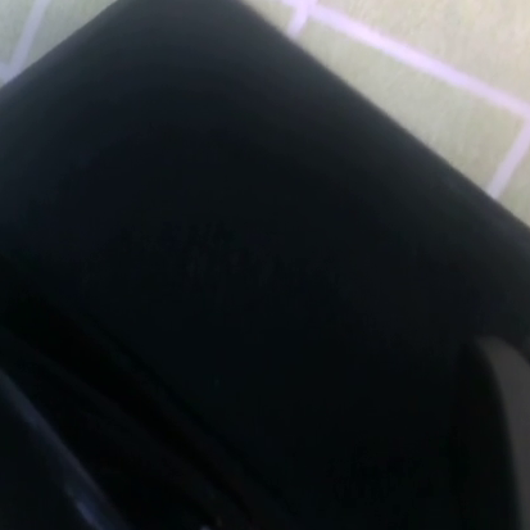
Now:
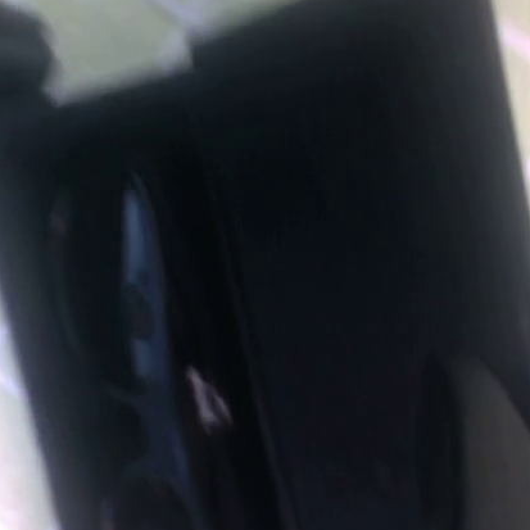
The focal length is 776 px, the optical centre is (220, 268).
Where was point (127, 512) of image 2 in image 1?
out of view
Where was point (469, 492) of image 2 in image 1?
on the gripper
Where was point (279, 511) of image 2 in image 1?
out of view
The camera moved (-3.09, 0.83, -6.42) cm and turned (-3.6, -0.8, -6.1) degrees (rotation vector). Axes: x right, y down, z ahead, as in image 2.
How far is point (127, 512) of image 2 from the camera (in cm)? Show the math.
In image 1: out of view, so can't triangulate
Depth ≈ 23.3 cm
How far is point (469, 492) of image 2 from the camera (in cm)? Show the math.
In image 1: it moves with the camera, so can't triangulate
Depth ≈ 7.2 cm
